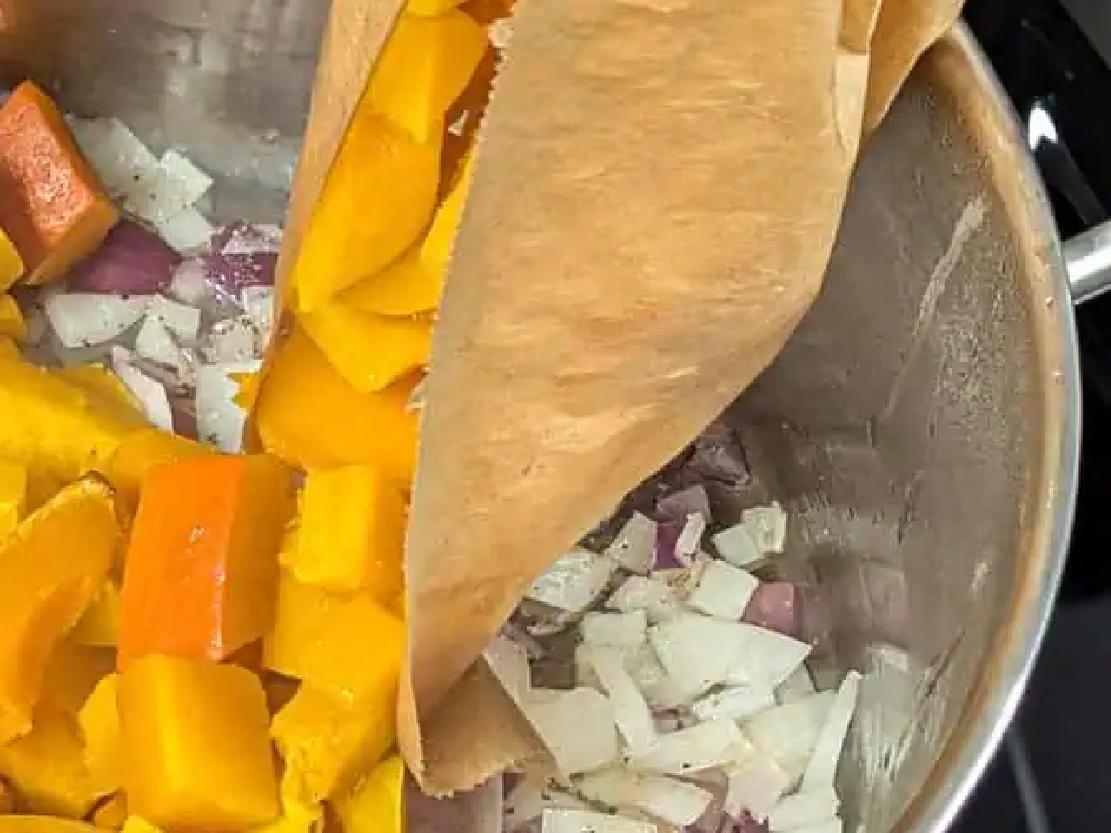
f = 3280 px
### please estimate depth for the orange pumpkin piece located at [203, 556]
A rough figure will do.
0.42 m

### the depth at the diced pumpkin cube located at [15, 618]? A rough figure will do.
0.42 m

### Can you measure the surface at [184, 669] to the surface at [387, 593]? A rough figure will do.
0.03 m

### quick q: the surface at [387, 593] under 0.28 m from the cam? Return a boolean.
false

### Give the depth of the surface at [1002, 199] relative to the camera. A rough figure will do.
0.39 m

